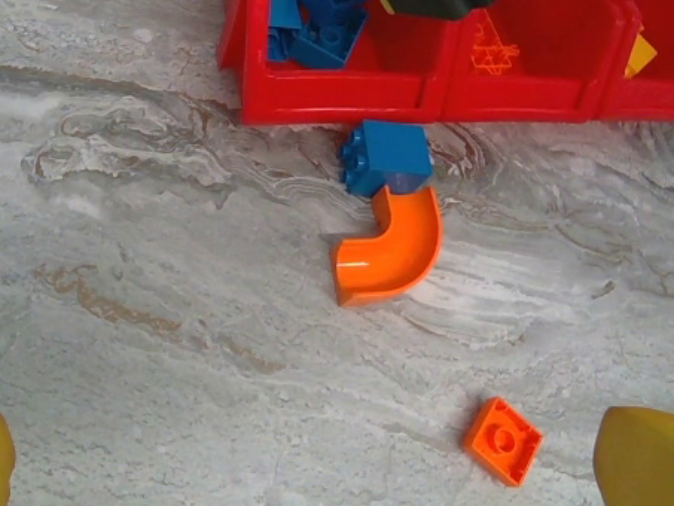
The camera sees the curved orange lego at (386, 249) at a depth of 0.318m.
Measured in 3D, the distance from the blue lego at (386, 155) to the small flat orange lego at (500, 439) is 0.160m.
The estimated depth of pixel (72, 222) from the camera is 0.274m.
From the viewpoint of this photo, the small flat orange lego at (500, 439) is 0.310m away.
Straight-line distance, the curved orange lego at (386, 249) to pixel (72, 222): 0.161m.
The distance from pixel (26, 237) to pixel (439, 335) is 0.218m.
